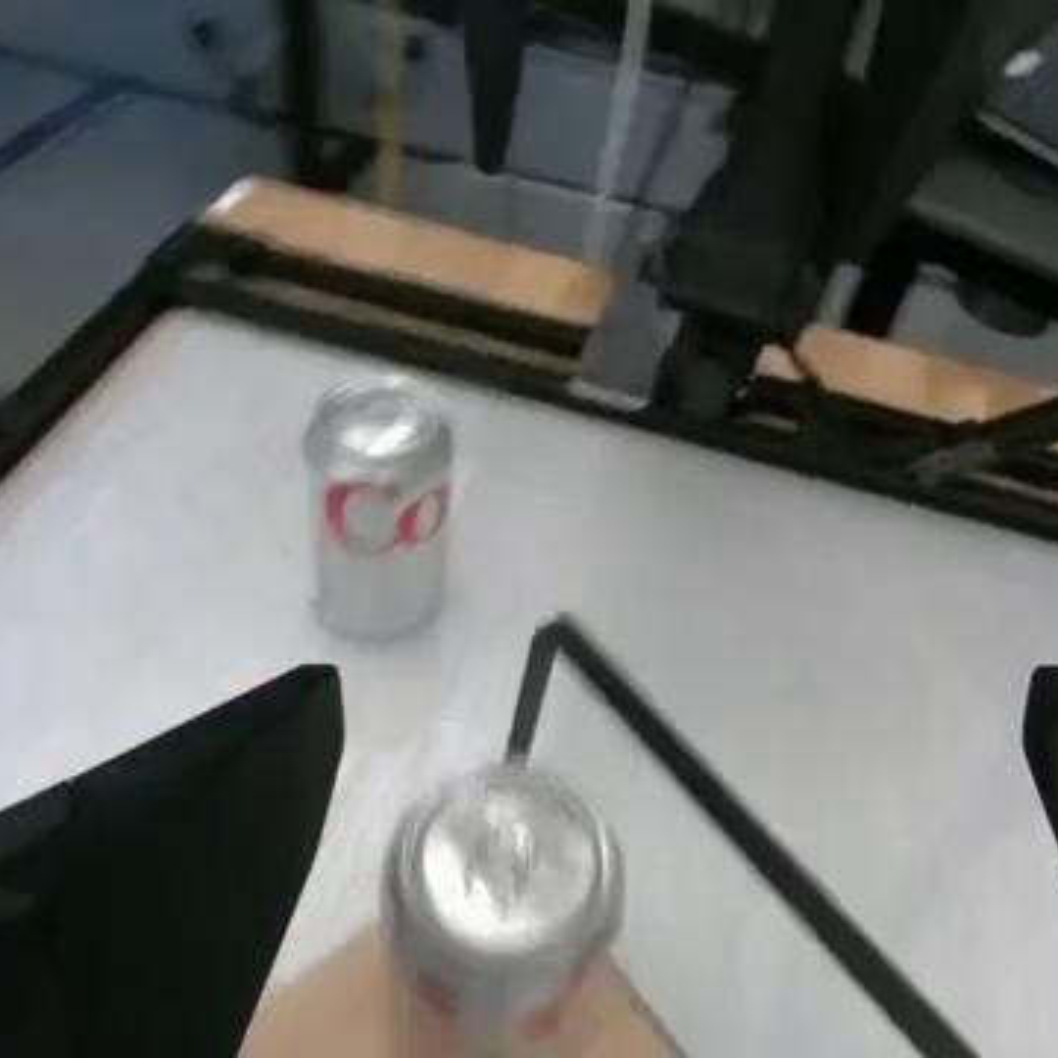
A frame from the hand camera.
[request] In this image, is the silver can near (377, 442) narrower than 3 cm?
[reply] no
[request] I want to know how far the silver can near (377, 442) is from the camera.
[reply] 40.1 cm
